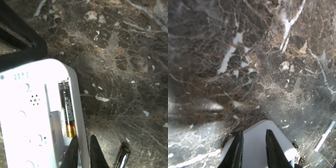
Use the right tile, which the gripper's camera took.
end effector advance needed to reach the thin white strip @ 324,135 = 11.2 cm
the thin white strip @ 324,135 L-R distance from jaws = 20.3 cm to the right
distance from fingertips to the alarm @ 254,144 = 1.1 cm
